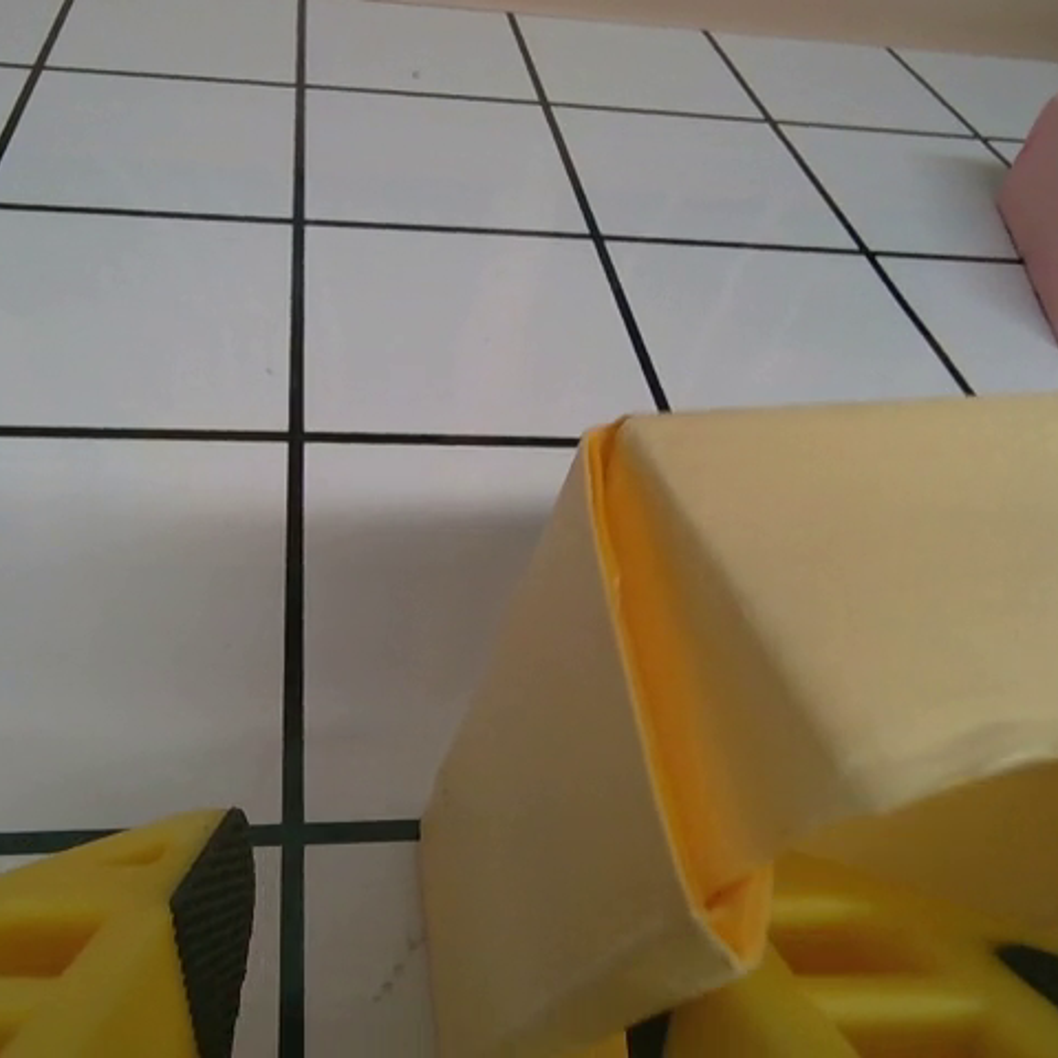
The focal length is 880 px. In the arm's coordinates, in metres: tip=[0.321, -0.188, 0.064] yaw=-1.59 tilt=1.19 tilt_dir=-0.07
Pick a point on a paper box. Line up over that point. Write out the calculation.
Paper box: at (825, 629)
Spot straight below the gripper: (379, 996)
Offset right in the picture ~ 0.022 m
Offset up in the picture ~ -0.001 m
Picture right, in the arm's axes = (cos(yaw), sin(yaw)) = (cos(-1.59), sin(-1.59)) = (-0.019, -1.000)
Picture up, in the arm's axes = (-sin(yaw), cos(yaw)) = (1.000, -0.019)
Move = offset right * picture right + offset up * picture up = 0.022 * (-0.019, -1.000) + (-0.001) * (1.000, -0.019) = (-0.001, -0.022) m
Target = tip + move = (0.321, -0.188) + (-0.001, -0.022) = (0.320, -0.210) m
Distance to move = sqrt((-0.001)**2 + (-0.022)**2) = 0.022 m
Lined up before the move (within 0.02 m)? 0.022 >= 0.02, so no
